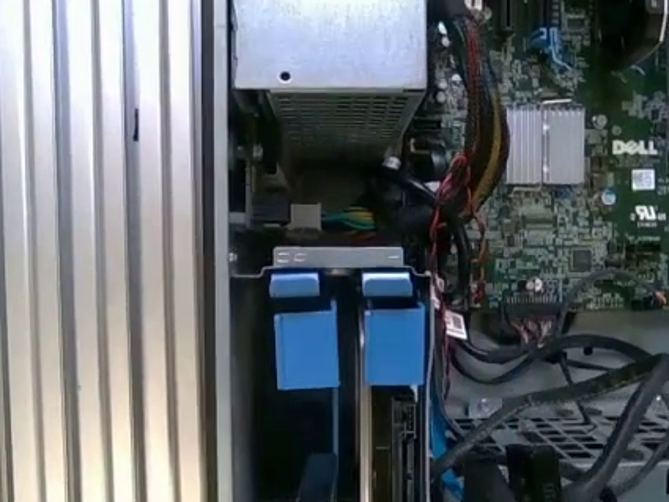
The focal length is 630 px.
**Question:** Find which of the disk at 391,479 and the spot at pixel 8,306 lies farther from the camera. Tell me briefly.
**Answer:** The spot at pixel 8,306 is further.

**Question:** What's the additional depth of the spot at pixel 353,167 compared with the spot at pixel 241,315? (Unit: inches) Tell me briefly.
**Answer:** The spot at pixel 353,167 is farther by 4.7 in.

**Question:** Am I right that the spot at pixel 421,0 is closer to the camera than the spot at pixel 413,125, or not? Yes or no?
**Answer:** yes

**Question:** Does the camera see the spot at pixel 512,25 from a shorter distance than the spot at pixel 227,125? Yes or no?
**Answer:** no

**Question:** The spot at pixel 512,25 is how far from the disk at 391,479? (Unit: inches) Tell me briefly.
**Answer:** Close to 10.1 in.

